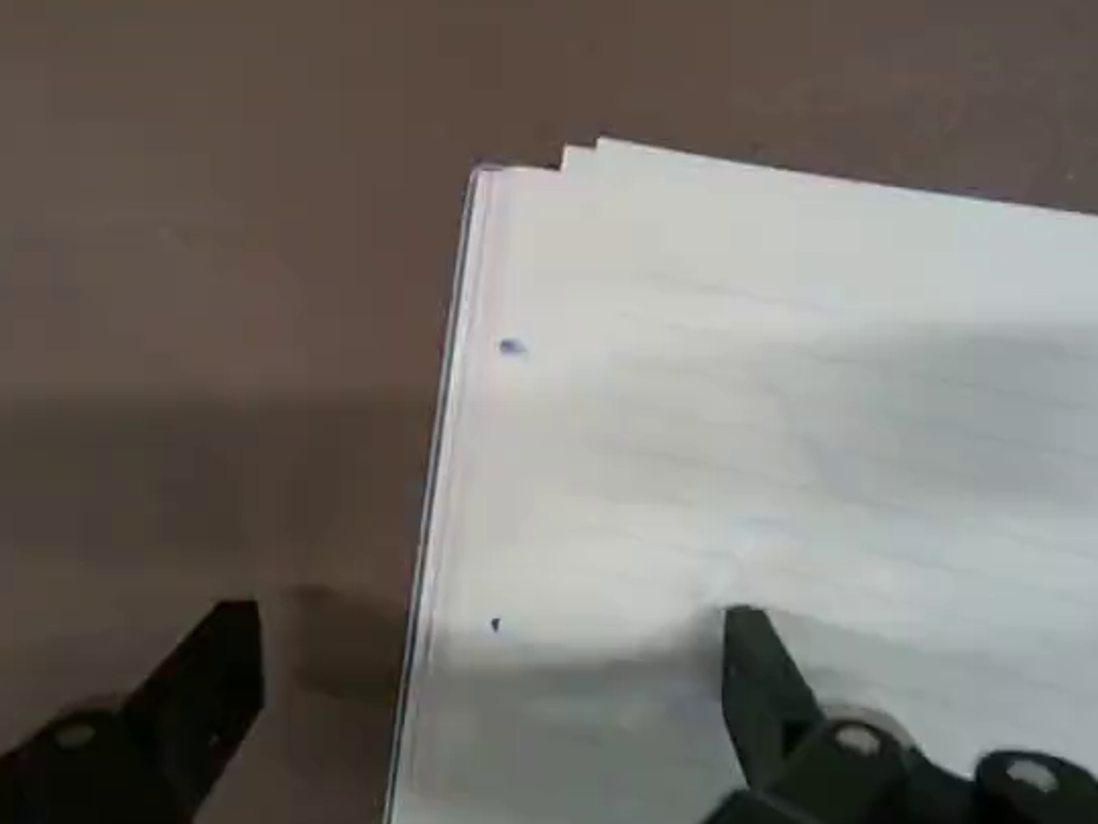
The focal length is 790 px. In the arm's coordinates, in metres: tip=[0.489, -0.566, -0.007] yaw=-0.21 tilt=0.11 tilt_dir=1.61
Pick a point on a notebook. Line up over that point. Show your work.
Notebook: at (871, 412)
Where the gripper would land: (496, 617)
Error right in the image ≈ 0.069 m
Error up in the image ≈ 0.041 m
Image right, in the arm's axes = (cos(yaw), sin(yaw)) = (cos(-0.21), sin(-0.21)) = (0.978, -0.208)
Image up, in the arm's axes = (-sin(yaw), cos(yaw)) = (0.208, 0.978)
Move = error right · image right + error up · image up = 0.069 · (0.978, -0.208) + 0.041 · (0.208, 0.978) = (0.076, 0.026) m
New position = tip + move = (0.489, -0.566) + (0.076, 0.026) = (0.565, -0.540) m
Distance to move = √(0.076² + 0.026²) = 0.080 m
Lined up to begin with (within 0.02 m)? 0.080 ≥ 0.02, so no
